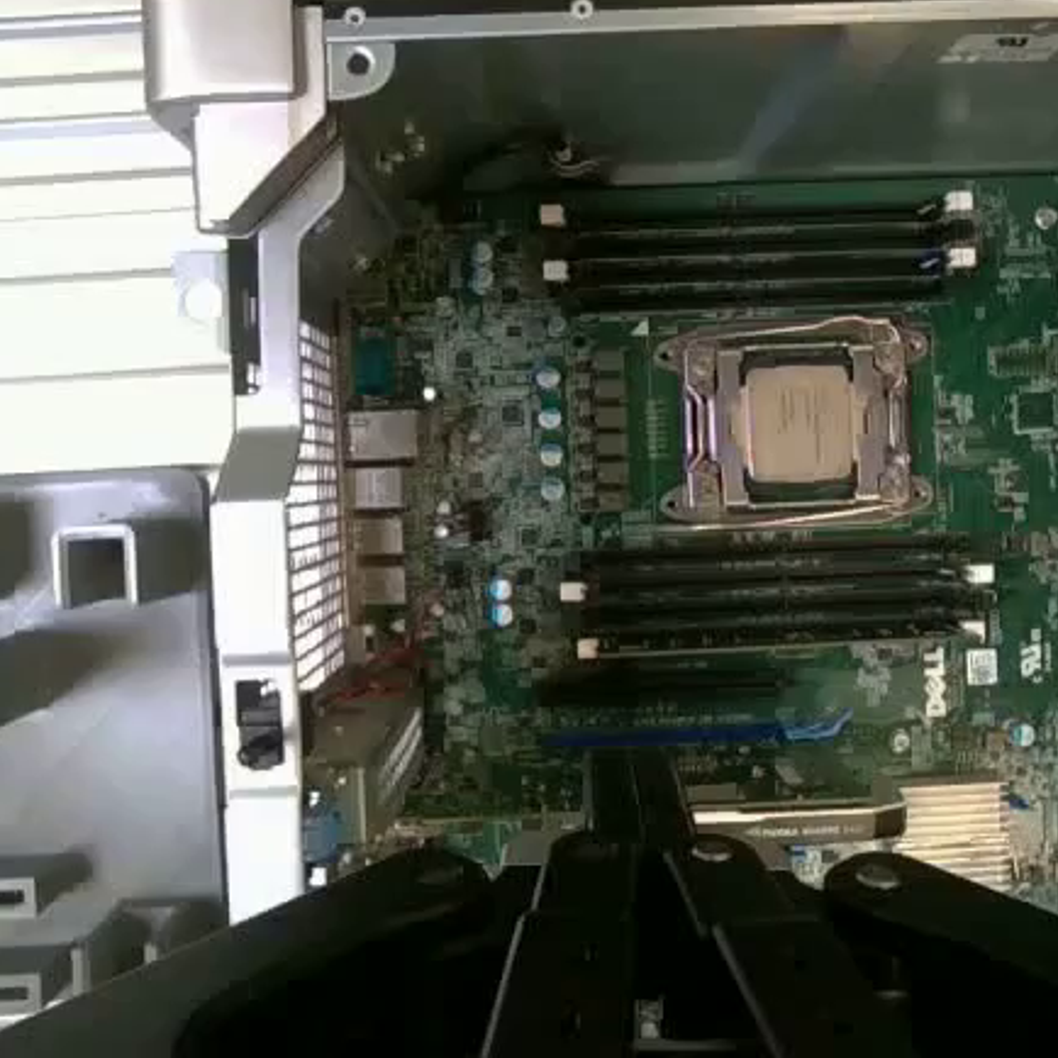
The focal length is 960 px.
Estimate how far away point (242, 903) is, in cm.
21.0
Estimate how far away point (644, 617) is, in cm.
35.5
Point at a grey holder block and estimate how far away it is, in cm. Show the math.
Pixel: (1, 886)
Opposite edges: (13, 856), (15, 916)
Span in pixels = √((15 - 13)² + (916 - 856)²) = 60 px
Real span ≈ 2.3 cm
Distance from the camera = focal length · real span / span in pixels = 960 · 2.3 / 60 = 36.8 cm
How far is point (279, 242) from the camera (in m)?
0.226
